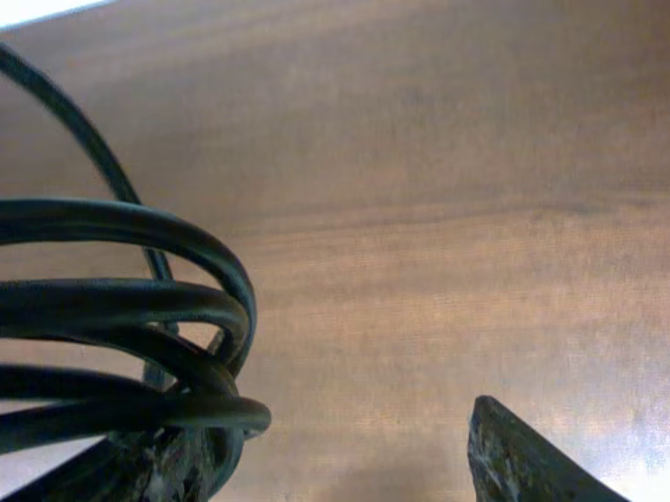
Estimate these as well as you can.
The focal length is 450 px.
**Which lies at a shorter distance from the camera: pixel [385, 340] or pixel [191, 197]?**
Pixel [385, 340]

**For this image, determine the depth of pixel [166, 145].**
22.0 in

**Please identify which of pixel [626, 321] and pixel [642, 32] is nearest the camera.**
Pixel [626, 321]

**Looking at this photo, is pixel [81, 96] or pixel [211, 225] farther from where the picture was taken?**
Pixel [81, 96]

